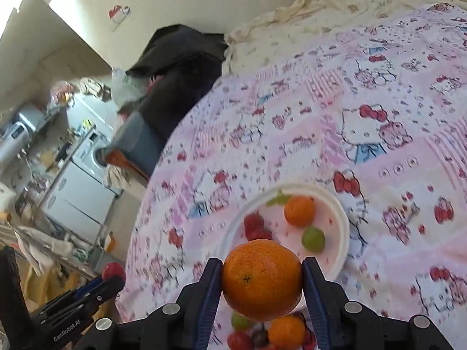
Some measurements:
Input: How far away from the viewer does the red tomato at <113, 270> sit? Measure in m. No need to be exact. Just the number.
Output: 0.22
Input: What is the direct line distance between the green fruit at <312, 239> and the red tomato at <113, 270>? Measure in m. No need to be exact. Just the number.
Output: 0.24
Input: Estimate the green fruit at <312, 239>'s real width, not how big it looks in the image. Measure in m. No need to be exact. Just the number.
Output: 0.03
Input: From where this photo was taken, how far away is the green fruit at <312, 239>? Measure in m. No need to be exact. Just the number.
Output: 0.29
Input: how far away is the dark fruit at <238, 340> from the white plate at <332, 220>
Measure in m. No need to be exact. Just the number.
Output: 0.20
